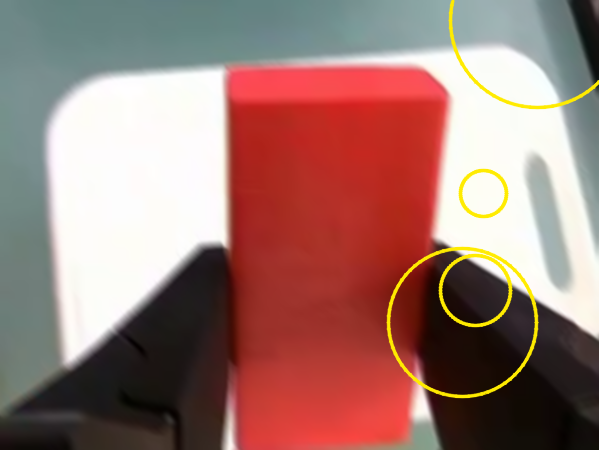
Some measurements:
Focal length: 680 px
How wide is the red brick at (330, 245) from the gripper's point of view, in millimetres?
28 mm
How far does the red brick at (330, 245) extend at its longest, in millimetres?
60 mm
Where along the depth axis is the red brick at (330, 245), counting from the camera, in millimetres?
92 mm
